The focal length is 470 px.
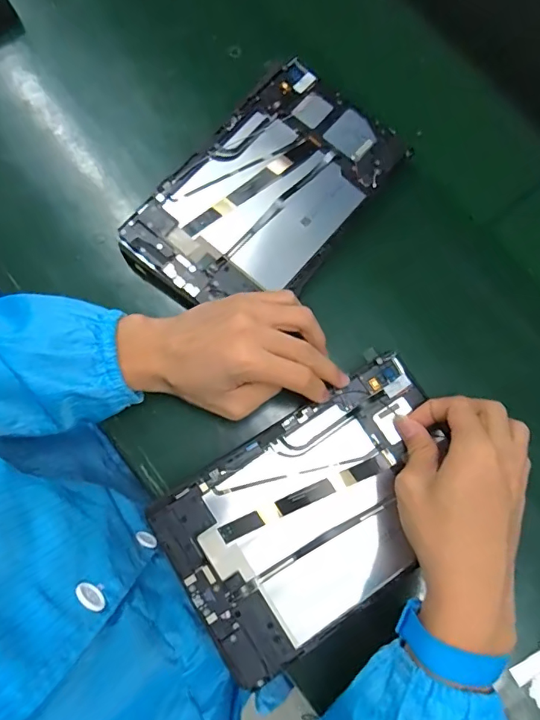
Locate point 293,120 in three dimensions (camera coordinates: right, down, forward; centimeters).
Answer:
(2.2, -22.5, 44.4)

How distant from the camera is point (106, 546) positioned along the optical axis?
335mm

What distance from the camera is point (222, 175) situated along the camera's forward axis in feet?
1.41

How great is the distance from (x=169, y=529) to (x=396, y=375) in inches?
8.71

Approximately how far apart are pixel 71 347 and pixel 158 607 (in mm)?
200

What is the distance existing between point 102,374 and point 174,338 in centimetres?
6.0

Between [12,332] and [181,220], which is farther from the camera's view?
[181,220]

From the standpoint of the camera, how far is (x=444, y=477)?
0.32m

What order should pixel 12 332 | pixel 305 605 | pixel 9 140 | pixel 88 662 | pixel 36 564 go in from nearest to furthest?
1. pixel 88 662
2. pixel 36 564
3. pixel 12 332
4. pixel 305 605
5. pixel 9 140

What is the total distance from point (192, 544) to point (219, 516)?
29 millimetres

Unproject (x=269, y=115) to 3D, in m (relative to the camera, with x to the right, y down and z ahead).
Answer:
(-0.001, -0.231, 0.445)

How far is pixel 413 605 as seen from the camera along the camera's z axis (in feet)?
1.04

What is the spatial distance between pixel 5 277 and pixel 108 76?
0.741 ft

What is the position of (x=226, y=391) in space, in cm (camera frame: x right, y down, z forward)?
(-3.3, 2.3, 35.3)

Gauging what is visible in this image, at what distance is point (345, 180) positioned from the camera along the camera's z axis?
0.43 metres

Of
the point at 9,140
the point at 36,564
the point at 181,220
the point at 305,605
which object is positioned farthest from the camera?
the point at 9,140

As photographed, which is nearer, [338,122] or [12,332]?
[12,332]

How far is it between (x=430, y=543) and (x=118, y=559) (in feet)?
0.71

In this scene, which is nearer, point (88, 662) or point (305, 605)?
point (88, 662)

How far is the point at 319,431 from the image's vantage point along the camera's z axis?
1.270 feet

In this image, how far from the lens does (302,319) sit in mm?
361

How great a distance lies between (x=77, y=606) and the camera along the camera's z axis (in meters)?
0.27

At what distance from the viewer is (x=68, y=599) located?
268mm
